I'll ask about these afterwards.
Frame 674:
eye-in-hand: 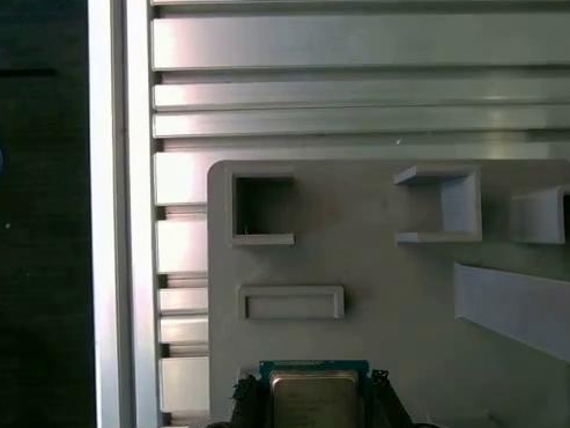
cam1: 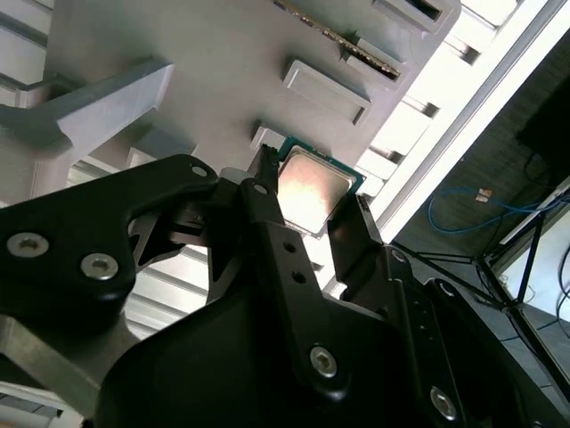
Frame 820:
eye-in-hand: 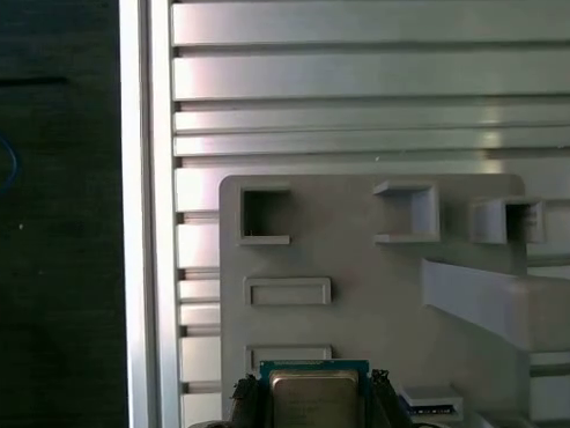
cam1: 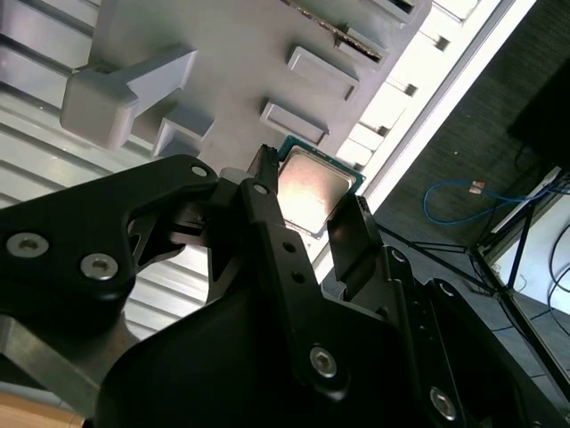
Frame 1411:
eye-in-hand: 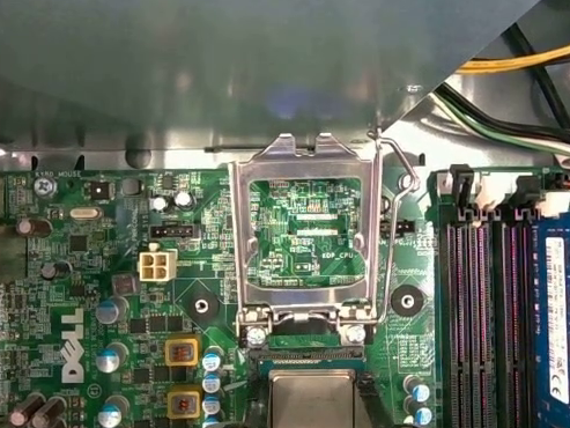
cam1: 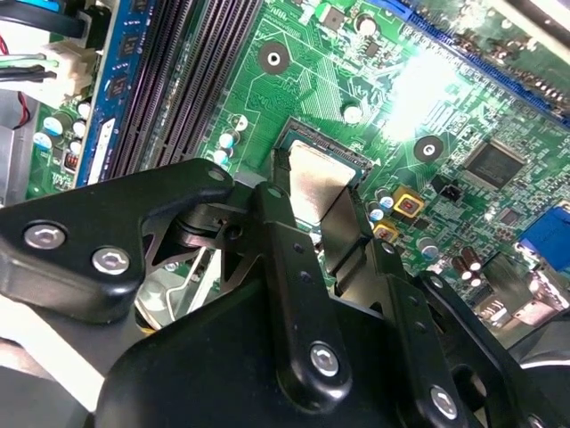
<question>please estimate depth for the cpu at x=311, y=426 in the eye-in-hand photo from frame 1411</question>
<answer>about 0.153 m</answer>
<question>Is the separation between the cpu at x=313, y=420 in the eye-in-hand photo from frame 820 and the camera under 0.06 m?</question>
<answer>no</answer>
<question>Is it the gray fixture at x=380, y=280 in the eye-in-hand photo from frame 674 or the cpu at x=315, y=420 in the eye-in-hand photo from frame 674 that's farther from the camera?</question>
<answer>the gray fixture</answer>
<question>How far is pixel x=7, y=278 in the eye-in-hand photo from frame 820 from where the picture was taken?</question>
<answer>about 1.147 m</answer>
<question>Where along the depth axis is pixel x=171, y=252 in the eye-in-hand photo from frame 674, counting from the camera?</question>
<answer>about 0.266 m</answer>
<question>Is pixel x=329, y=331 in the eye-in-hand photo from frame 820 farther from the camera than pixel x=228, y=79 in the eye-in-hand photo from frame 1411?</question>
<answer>yes</answer>
